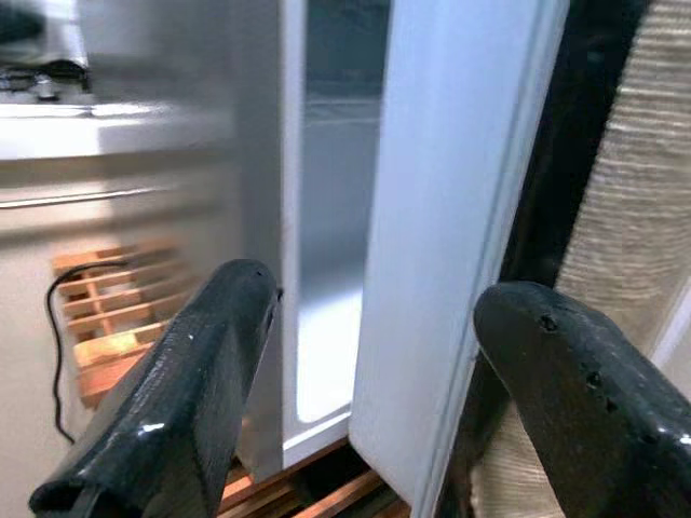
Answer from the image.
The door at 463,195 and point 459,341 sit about 51 mm from each other.
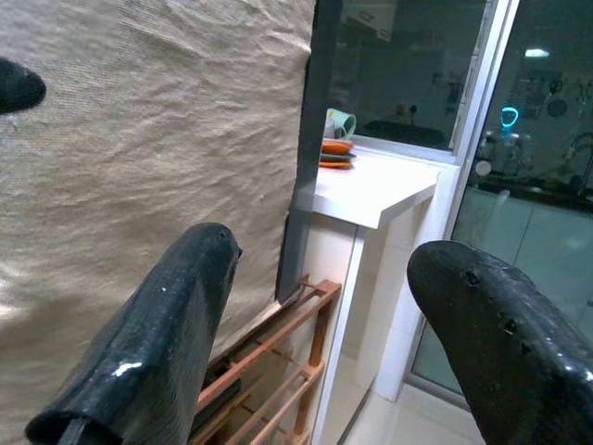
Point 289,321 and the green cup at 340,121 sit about 561 mm from each other.
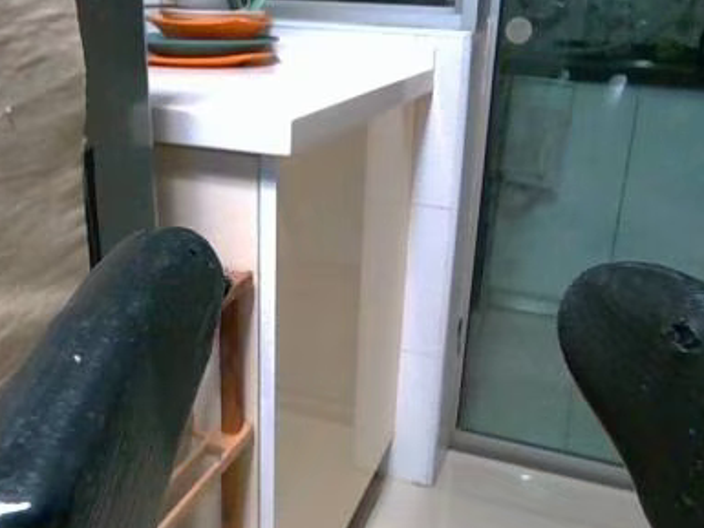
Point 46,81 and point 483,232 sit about 914 mm from each other.
